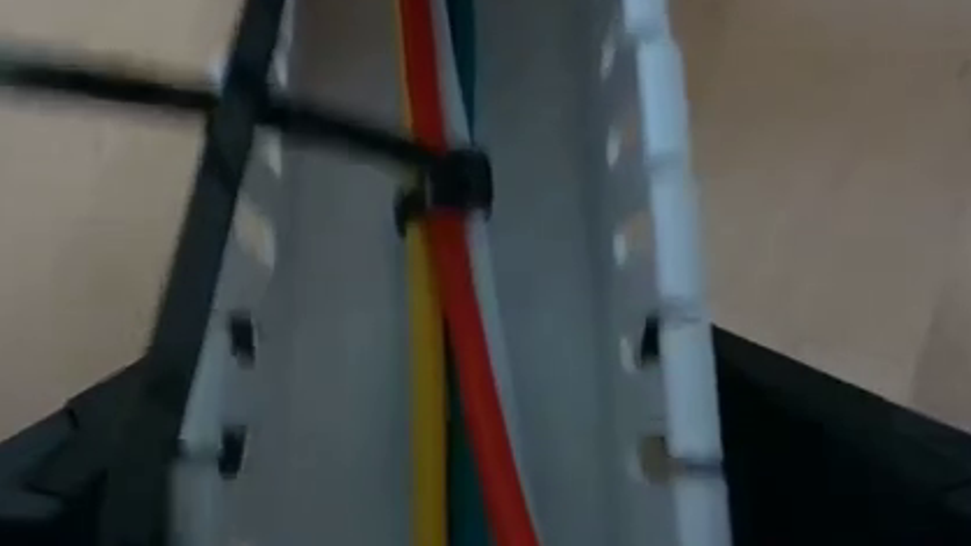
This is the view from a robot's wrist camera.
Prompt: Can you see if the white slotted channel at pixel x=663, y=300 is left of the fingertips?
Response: No.

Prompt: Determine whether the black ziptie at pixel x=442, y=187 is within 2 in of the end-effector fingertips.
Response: Yes.

